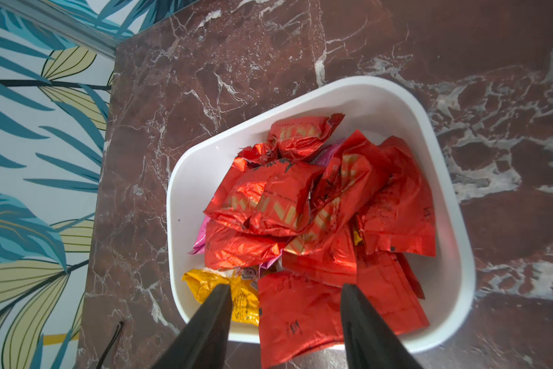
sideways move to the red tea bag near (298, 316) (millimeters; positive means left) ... -9
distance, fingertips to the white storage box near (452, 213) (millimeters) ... 100
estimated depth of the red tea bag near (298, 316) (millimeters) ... 146
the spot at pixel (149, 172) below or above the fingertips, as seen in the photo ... above
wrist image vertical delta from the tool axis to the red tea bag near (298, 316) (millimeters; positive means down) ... 59
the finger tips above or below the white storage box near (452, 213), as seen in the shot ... below
